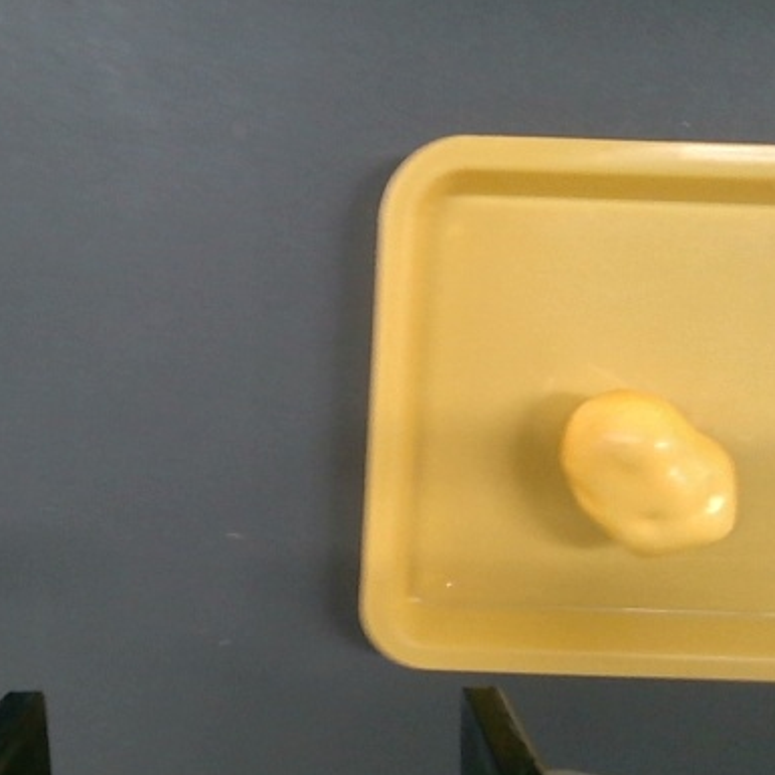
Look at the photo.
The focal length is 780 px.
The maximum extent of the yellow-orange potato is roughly 8.9 centimeters.
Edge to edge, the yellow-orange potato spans 6.2 centimeters.
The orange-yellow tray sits 37.8 centimeters from the camera.
